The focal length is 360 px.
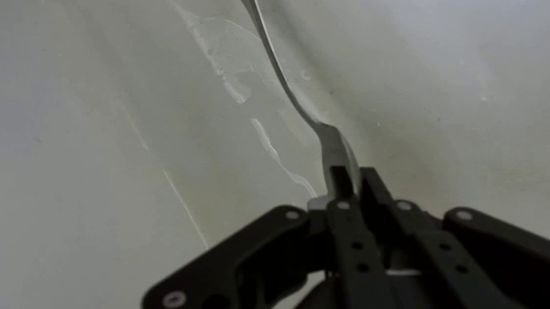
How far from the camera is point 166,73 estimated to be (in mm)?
260

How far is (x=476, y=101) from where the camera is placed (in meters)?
0.20

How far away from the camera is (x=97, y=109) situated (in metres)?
0.25

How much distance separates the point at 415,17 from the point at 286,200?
13.8 centimetres

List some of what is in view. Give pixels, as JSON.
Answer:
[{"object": "skinny metal utensil", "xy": [333, 144]}]

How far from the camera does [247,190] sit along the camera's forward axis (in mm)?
253

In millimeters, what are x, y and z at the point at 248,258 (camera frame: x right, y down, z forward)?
(-7, 28, 98)

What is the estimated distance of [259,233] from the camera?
0.11 metres

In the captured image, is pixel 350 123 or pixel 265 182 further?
pixel 265 182

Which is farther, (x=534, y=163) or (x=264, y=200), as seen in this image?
(x=264, y=200)

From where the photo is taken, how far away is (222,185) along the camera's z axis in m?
0.26

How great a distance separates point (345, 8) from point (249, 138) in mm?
103

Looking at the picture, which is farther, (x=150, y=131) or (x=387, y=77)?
(x=150, y=131)

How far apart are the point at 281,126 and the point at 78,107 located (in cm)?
13.8

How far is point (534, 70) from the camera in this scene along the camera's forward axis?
7.36 inches

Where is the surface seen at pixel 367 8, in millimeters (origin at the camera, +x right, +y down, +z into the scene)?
(55, -87, 212)

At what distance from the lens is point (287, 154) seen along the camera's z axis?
0.791ft

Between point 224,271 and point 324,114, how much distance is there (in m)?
0.15
